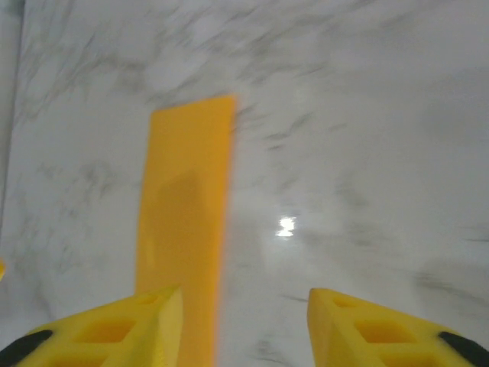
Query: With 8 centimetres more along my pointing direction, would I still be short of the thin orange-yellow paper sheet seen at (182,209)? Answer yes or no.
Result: Yes
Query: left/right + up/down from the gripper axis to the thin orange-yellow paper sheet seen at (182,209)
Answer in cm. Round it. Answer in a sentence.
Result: The in-plane displacement from the gripper axis to the thin orange-yellow paper sheet seen at (182,209) amounts to 5 centimetres to the left and 4 centimetres down.
